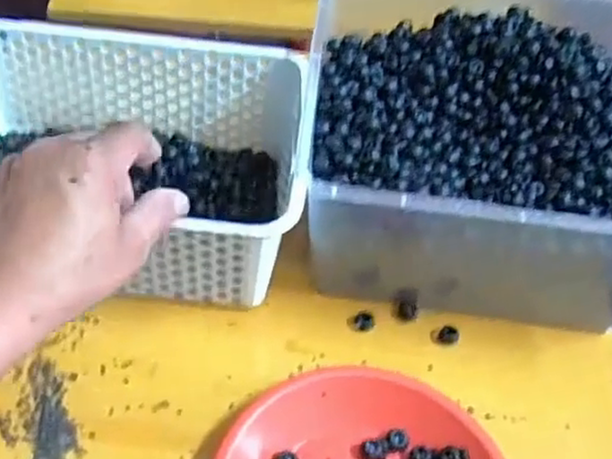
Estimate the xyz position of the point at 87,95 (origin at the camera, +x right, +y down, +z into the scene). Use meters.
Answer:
(-0.198, -0.121, 0.635)

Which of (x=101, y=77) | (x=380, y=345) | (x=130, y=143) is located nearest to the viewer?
(x=130, y=143)

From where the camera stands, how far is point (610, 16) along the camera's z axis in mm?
672

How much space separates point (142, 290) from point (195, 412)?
0.105 m

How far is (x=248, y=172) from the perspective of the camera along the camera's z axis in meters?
0.651

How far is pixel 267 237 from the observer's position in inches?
19.46

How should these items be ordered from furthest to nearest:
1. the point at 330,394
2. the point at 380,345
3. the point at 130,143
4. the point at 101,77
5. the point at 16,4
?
the point at 16,4 → the point at 101,77 → the point at 380,345 → the point at 330,394 → the point at 130,143

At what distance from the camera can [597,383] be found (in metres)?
0.545

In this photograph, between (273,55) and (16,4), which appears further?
(16,4)

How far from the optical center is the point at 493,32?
24.74 inches

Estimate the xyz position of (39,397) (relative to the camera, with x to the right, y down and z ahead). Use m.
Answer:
(-0.188, 0.119, 0.499)

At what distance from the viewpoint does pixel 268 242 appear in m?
0.499

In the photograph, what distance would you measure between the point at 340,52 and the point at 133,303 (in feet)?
0.947

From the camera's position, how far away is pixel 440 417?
0.497 meters

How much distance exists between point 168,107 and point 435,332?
0.306 metres

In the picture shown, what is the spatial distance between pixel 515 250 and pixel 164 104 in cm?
33.0

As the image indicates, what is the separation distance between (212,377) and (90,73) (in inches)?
11.45

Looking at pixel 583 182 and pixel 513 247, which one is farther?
pixel 583 182

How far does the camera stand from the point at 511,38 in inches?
24.65

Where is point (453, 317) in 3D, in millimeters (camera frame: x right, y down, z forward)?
(117, 70, 574)

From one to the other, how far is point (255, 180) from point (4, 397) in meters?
0.278

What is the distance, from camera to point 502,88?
623 mm
